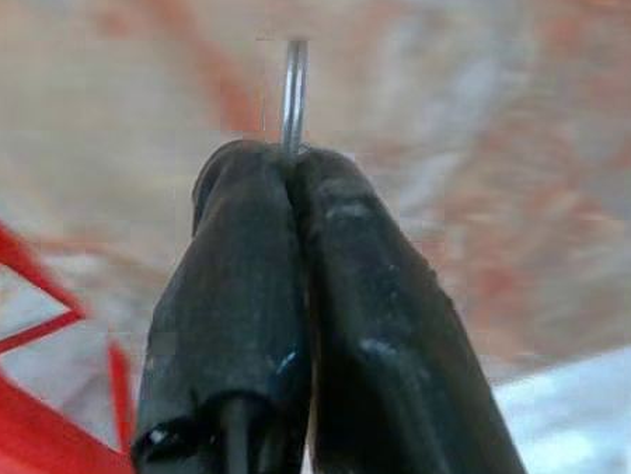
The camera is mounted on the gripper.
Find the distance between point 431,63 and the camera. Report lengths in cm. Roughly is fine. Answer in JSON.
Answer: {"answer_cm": 28}
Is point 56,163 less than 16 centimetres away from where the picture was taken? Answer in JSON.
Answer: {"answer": false}
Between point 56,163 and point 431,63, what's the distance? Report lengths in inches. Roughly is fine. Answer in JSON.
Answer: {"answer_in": 8}
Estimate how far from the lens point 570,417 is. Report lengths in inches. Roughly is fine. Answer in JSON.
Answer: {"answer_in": 34}
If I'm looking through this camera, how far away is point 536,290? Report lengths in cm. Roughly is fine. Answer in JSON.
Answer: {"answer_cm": 43}
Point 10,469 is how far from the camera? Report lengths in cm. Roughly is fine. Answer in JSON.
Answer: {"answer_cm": 53}
